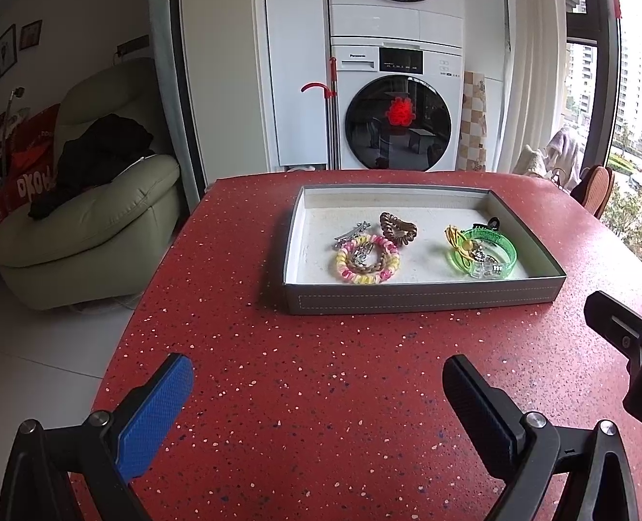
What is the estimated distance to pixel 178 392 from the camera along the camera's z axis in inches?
3.55

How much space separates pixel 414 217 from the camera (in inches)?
15.30

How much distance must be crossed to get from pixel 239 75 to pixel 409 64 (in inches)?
27.86

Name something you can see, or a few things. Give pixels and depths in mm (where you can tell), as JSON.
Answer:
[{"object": "grey tray", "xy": [420, 299], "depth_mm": 246}, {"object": "brown coil hair tie", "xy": [396, 227]}, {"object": "red table", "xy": [313, 422], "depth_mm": 181}, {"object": "silver clip", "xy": [351, 234], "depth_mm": 349}, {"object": "yellow cord", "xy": [454, 236]}, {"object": "cream sofa", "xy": [87, 229], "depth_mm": 741}]

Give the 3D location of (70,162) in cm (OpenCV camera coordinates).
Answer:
(-98.4, -39.9, 81.5)

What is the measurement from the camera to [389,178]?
1.717ft

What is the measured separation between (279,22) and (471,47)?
3.043 feet

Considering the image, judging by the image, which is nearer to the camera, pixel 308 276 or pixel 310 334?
pixel 310 334

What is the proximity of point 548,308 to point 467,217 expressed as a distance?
0.607ft

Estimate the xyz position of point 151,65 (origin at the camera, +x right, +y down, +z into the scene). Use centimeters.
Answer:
(-82.4, -97.2, 105.6)

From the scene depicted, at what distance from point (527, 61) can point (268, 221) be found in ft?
4.267

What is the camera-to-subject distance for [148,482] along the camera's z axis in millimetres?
137

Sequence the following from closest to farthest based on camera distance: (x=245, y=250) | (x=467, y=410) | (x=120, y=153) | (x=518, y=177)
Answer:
1. (x=467, y=410)
2. (x=245, y=250)
3. (x=518, y=177)
4. (x=120, y=153)

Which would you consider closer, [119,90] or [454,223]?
[454,223]

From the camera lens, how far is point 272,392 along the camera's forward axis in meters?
0.201

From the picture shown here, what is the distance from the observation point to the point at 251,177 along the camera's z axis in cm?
55.2

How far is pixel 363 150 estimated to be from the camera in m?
1.281

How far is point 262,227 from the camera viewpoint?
39.3 centimetres
